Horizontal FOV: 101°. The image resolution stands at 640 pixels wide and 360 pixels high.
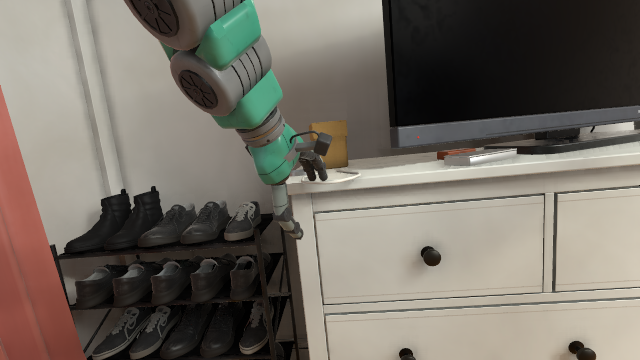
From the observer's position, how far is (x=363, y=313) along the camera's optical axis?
1.870 ft

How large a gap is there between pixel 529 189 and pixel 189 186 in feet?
3.915

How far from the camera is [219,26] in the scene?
219 millimetres

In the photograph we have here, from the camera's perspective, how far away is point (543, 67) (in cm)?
65.6

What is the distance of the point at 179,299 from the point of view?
0.837 metres

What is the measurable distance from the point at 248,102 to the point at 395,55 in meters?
0.387

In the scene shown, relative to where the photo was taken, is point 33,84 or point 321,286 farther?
point 33,84

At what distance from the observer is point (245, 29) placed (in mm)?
244

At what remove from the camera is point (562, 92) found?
68.4cm

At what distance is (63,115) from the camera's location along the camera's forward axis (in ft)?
3.239

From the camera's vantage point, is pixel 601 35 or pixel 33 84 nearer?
pixel 601 35

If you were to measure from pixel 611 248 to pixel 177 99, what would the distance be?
141.2 centimetres

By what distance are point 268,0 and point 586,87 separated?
1.086 meters

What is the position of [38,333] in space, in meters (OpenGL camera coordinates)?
(-0.724, -0.395, -0.680)

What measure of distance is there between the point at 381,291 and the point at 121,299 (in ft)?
2.630

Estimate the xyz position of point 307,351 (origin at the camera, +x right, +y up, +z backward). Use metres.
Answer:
(-0.059, -0.806, -1.241)

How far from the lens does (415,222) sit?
53.4 cm

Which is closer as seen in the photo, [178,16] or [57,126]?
[178,16]

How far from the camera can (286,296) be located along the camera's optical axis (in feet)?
3.772

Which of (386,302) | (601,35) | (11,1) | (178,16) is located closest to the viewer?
(178,16)

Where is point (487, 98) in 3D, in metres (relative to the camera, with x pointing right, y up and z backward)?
(0.390, 0.190, -0.615)

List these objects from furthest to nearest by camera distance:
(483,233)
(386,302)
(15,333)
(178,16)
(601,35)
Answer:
(601,35)
(15,333)
(386,302)
(483,233)
(178,16)

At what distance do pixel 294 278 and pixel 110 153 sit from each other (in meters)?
0.975
